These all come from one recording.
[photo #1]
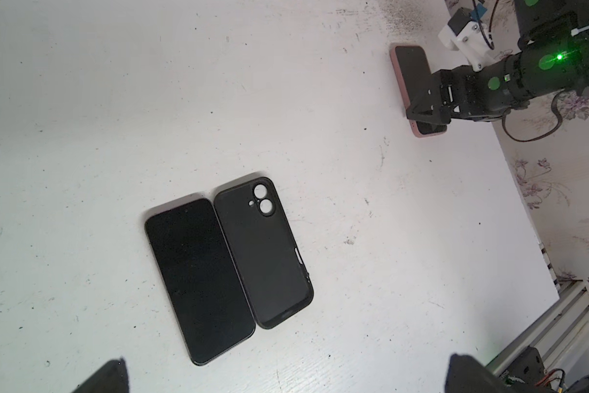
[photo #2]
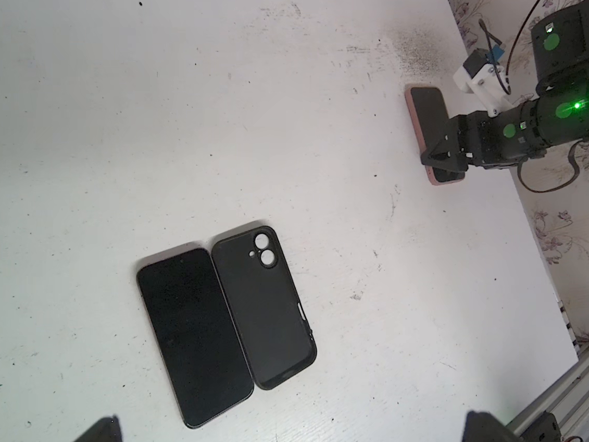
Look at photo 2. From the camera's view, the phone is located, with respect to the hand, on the left.
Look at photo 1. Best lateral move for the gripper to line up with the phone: left.
